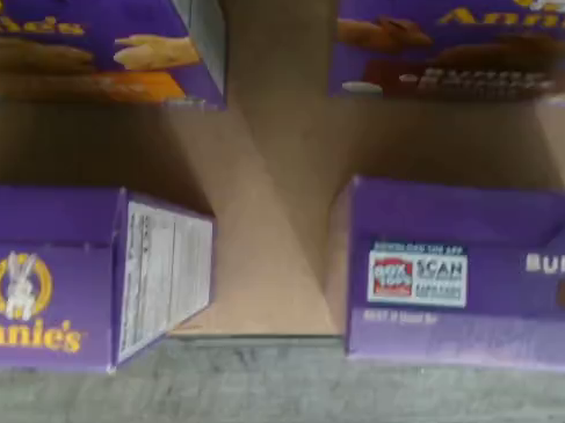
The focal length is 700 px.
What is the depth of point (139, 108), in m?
0.382
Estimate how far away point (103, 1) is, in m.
0.226
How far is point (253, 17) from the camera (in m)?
0.388
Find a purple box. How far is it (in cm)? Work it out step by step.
Pixel: (57, 278)
Edges: (64, 368), (70, 189)
Size in pixels = √((70 − 64)² + (368 − 189)²) = 179 px
Physical size ≈ 4.5 cm
Depth = focal length × physical size ÷ size in pixels = 700 × 4.5 ÷ 179 = 17.6 cm
